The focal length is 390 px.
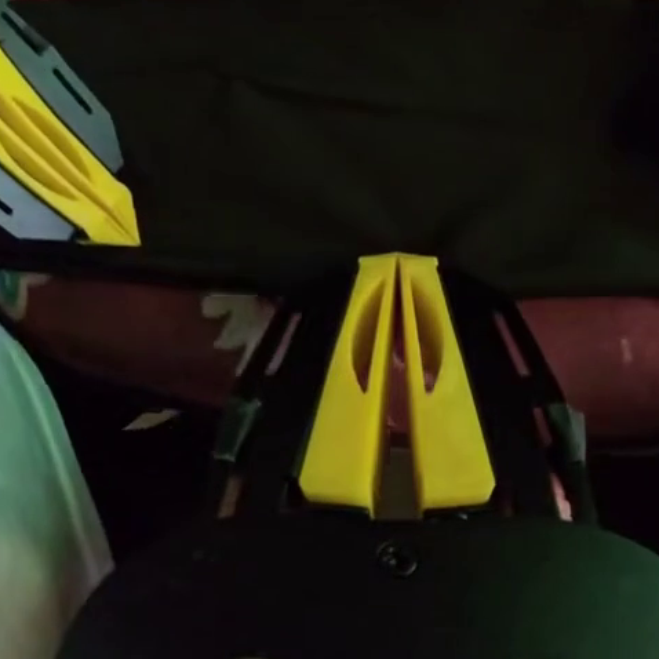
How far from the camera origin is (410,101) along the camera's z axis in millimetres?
214

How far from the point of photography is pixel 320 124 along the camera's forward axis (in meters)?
0.225

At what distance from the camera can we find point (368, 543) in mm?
53

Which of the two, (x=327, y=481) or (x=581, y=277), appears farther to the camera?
(x=581, y=277)

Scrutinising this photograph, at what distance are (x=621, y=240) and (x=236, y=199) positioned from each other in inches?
9.62

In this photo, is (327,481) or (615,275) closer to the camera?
(327,481)

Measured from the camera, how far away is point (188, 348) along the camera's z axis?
0.263 meters

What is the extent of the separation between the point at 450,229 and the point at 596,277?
9.4 centimetres

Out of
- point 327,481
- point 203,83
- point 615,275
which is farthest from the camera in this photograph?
point 203,83

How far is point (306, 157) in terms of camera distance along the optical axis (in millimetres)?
226

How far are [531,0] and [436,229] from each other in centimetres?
18.5

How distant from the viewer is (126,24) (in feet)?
0.808

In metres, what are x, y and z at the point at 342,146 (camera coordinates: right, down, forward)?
(0.006, -0.113, 0.224)

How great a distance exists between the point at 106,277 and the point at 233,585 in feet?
0.920

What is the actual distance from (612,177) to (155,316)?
325 millimetres

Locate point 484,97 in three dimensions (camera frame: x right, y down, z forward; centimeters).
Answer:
(9.7, -14.7, 20.4)

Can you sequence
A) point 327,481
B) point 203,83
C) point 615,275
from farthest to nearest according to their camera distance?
point 203,83
point 615,275
point 327,481

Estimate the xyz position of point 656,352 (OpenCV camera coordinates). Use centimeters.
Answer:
(21.7, 2.5, 20.2)

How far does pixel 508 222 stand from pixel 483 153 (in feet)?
0.155

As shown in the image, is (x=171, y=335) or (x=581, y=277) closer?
(x=581, y=277)

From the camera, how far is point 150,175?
248mm

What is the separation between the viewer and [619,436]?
221 mm

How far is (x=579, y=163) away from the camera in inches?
7.65
